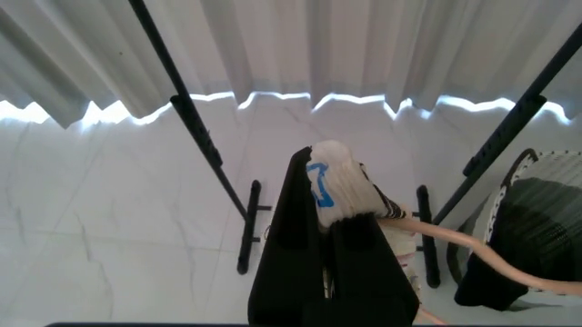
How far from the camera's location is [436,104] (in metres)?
1.47

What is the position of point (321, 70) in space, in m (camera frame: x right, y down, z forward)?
(0.149, -0.443, 1.379)

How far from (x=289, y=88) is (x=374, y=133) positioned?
485 mm

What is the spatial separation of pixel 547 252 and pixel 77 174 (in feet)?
6.48

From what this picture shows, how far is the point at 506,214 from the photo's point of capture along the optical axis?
3.513ft

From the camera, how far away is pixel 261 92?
62.53 inches

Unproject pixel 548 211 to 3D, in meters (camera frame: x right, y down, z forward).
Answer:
(0.886, 0.157, 1.004)

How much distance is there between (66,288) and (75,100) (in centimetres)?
95.0

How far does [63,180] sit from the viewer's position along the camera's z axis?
1.41 m

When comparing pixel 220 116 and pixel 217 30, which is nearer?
pixel 217 30

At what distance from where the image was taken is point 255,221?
1.25m

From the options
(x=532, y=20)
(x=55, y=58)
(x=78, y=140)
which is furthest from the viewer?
(x=78, y=140)

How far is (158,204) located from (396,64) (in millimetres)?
1221

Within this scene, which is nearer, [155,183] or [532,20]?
[532,20]

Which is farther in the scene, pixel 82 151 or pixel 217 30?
pixel 82 151

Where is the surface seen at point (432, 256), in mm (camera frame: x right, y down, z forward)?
(531, 340, 1095)

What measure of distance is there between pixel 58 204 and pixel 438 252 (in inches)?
64.85

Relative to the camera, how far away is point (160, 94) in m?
1.57

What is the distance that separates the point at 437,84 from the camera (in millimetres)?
1320

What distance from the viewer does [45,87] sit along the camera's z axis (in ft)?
4.64

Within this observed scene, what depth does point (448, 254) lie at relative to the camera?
1.07 m

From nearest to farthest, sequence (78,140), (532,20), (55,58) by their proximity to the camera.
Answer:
(532,20) → (55,58) → (78,140)

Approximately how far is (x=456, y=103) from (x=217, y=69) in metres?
1.19
